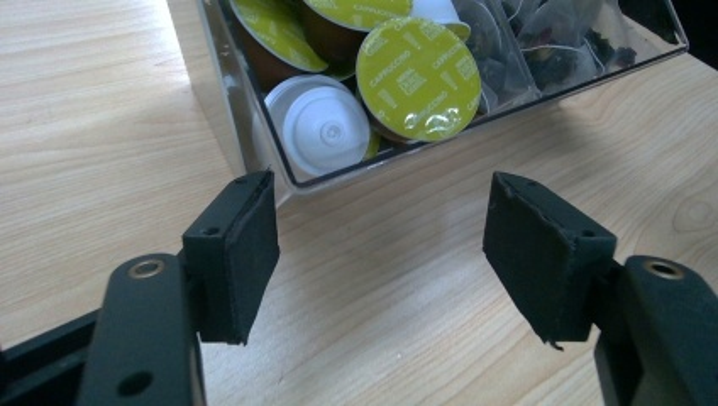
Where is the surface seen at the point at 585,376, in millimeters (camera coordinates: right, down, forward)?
(111, 85, 179)

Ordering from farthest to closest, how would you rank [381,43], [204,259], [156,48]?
[156,48], [381,43], [204,259]

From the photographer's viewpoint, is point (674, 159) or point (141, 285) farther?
point (674, 159)

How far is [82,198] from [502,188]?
21.4cm

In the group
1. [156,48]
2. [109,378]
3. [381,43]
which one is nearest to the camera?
[109,378]

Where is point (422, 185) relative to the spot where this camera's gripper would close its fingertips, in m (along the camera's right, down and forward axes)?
(0.036, -0.007, 0.127)

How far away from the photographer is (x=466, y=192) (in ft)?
0.774

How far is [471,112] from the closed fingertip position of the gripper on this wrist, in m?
0.069

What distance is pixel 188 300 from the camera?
0.213ft

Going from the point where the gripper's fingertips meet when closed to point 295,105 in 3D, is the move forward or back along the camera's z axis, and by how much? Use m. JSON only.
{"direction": "forward", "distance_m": 0.040}

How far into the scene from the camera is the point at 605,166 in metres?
0.267

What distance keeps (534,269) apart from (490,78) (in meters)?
0.151

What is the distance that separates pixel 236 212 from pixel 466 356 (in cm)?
14.5

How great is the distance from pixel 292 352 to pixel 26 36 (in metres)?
0.300

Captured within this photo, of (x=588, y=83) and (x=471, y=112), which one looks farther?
(x=588, y=83)

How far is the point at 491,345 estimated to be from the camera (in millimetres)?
182

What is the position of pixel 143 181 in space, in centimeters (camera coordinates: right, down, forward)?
(-12.4, -1.2, 20.9)

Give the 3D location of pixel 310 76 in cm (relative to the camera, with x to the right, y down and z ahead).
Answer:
(-2.2, -5.8, 16.8)

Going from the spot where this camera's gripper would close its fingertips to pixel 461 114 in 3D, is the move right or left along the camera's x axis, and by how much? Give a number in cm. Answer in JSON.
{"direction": "right", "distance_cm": 3.7}

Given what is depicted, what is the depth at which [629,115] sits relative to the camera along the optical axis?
1.008 feet

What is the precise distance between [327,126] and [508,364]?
142 mm

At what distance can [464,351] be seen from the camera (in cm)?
17.9

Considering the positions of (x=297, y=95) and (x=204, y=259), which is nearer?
(x=204, y=259)

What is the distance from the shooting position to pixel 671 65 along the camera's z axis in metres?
0.366

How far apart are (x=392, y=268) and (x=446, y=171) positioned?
0.268 feet

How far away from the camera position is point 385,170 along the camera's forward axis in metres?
0.235

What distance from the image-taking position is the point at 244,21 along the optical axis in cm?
14.7
